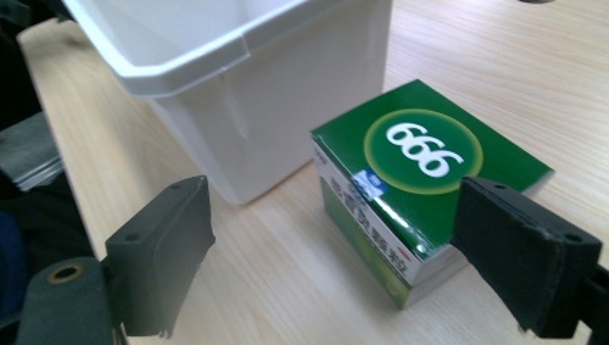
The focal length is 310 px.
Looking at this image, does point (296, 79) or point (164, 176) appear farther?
point (164, 176)

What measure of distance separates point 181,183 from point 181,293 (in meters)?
0.03

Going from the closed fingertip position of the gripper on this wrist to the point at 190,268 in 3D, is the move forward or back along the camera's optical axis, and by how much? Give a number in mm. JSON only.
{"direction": "back", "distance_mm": 29}

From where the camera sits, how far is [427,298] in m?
0.18

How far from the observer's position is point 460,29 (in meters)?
0.33

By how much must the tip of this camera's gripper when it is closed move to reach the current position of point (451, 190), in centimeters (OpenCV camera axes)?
(5.4, 0.1, 2.1)

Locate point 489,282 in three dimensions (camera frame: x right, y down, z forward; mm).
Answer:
(49, 29, 82)

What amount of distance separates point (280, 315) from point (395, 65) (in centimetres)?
24.8

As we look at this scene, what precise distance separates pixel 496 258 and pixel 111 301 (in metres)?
0.09

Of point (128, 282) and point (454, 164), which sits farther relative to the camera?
point (454, 164)

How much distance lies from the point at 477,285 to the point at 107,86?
16.55 inches

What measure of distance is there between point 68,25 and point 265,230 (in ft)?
1.70

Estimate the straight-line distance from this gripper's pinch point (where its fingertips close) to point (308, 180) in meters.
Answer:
0.13

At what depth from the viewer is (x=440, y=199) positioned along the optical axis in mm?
132

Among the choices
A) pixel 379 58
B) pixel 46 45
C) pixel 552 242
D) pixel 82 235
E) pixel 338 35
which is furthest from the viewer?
pixel 46 45

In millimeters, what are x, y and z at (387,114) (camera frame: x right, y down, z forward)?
(44, -31, 165)

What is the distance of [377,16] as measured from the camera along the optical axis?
19.4 cm

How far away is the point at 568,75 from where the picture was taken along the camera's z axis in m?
0.27

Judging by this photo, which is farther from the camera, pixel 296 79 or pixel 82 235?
pixel 82 235

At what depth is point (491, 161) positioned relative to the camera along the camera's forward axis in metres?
0.14

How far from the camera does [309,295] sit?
189 mm

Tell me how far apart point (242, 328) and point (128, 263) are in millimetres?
141

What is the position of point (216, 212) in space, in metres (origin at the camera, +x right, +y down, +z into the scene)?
(-0.066, 0.030, 0.236)

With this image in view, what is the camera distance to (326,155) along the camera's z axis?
0.517 ft

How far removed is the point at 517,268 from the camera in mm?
72

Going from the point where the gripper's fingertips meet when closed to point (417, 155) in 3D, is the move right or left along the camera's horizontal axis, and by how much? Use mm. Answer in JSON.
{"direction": "right", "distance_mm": 44}

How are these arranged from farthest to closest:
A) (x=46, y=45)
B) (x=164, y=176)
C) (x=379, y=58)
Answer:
(x=46, y=45) > (x=164, y=176) > (x=379, y=58)
